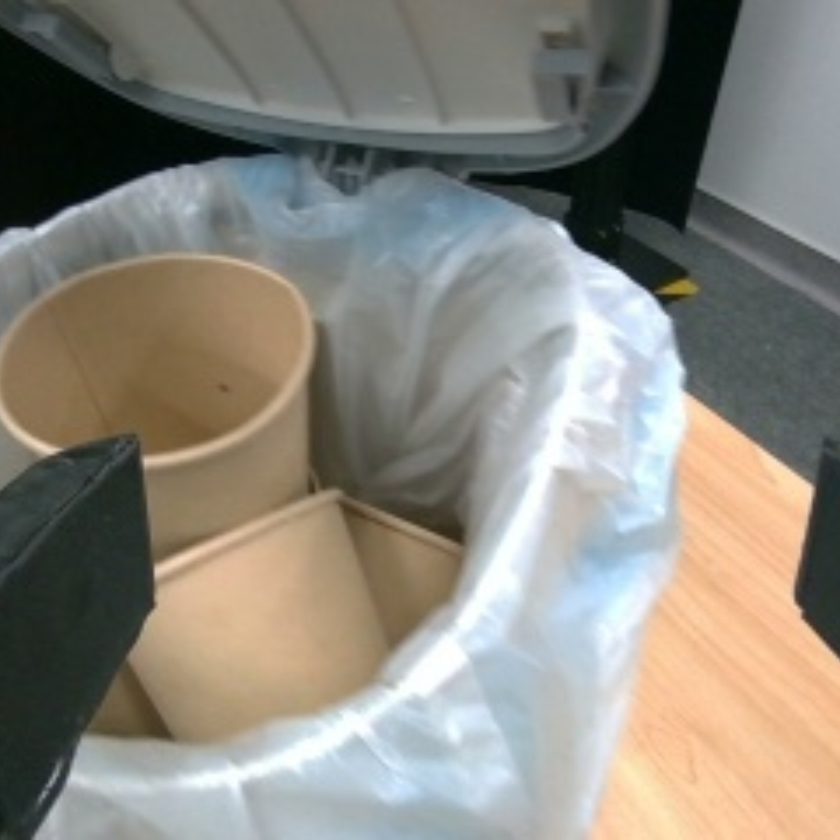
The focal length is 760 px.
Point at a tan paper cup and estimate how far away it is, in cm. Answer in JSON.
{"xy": [264, 642], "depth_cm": 18.3}
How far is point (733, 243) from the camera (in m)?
1.706
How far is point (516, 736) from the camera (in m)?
0.136
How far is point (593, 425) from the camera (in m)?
0.181
